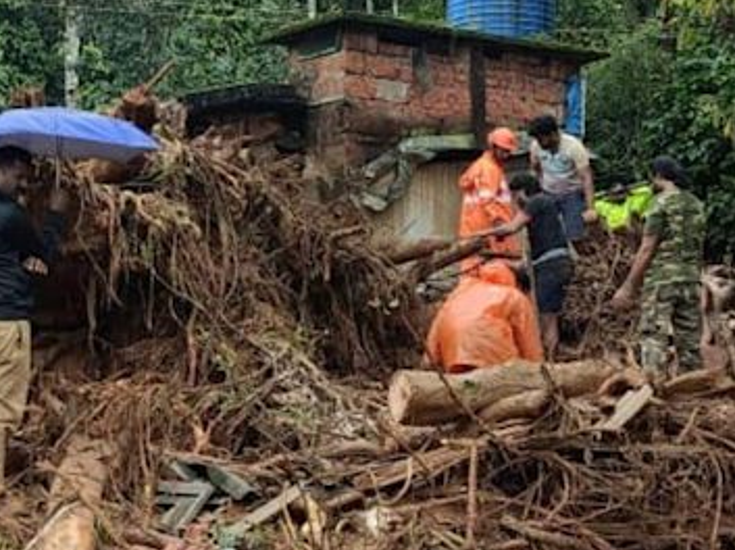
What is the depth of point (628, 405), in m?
5.973
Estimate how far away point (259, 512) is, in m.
5.496
